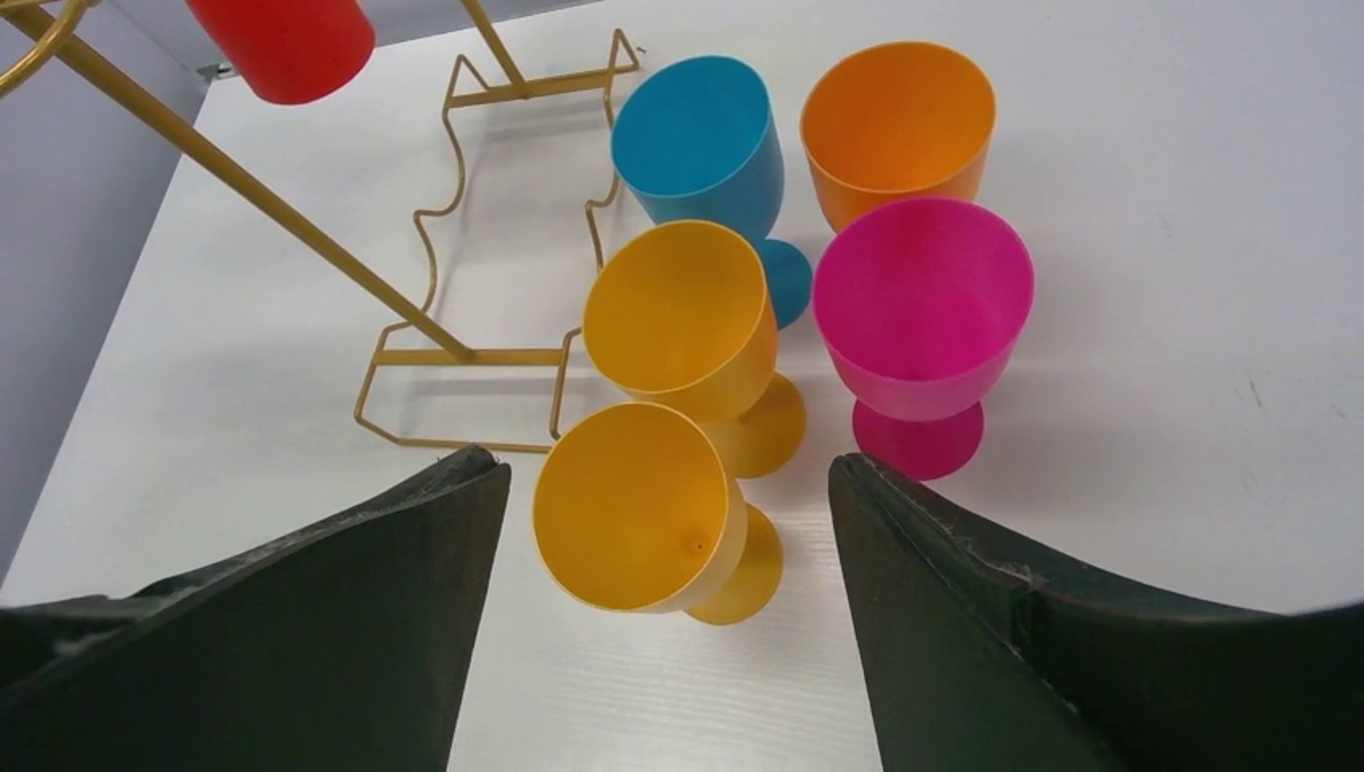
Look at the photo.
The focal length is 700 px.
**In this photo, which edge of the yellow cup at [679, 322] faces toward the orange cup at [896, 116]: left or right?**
right

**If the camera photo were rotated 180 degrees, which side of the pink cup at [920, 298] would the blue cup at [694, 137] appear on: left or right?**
right

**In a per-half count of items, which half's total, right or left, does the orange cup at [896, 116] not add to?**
left

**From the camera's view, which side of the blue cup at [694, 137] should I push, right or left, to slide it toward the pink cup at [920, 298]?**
left

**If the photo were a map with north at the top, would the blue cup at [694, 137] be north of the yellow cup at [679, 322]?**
yes

